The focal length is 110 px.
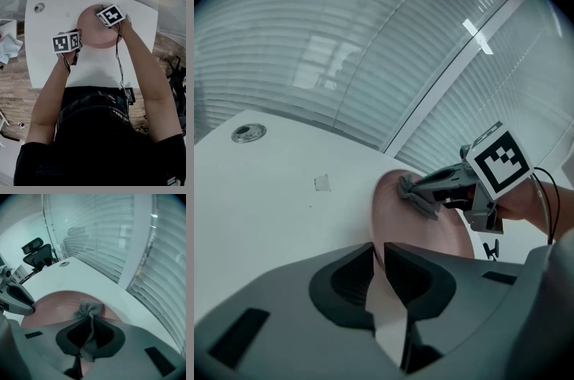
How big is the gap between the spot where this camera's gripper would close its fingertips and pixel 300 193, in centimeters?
11.3

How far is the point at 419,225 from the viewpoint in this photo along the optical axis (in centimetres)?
19.1

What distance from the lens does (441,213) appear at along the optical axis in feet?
0.746

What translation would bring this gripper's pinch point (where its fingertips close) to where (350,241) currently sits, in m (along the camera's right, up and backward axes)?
(-0.039, -0.007, -0.009)

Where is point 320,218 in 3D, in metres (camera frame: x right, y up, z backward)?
(-0.072, -0.033, -0.115)

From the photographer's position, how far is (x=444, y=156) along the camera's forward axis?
1.181ft

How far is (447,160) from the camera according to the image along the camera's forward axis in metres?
0.374

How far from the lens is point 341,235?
0.388ft

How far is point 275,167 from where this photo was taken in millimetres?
110

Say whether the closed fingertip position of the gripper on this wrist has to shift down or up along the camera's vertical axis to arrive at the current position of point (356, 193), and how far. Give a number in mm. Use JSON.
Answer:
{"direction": "up", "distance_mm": 47}

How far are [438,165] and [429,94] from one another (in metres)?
0.245

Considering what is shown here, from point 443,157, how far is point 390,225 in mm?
329

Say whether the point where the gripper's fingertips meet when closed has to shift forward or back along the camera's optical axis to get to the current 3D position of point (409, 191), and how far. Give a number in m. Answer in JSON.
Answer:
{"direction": "forward", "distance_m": 0.089}

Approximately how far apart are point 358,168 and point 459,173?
17.1cm

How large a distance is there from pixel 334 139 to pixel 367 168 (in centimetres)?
9.5

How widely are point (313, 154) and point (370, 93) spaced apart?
0.603 feet

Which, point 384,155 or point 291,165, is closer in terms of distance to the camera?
point 291,165

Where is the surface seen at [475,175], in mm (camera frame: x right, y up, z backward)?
(122, 19, -127)

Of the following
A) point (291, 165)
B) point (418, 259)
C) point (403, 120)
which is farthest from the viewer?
point (403, 120)

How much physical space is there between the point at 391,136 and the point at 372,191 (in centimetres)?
17.8

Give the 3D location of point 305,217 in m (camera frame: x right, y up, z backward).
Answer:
(-0.086, -0.030, -0.105)

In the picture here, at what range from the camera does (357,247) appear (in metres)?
0.096

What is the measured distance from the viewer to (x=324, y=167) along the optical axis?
0.524 ft

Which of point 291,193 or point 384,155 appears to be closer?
point 291,193

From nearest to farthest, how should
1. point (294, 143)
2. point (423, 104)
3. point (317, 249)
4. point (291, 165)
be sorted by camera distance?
point (317, 249)
point (291, 165)
point (294, 143)
point (423, 104)

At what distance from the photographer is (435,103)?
0.207m

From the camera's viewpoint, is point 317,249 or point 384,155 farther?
point 384,155
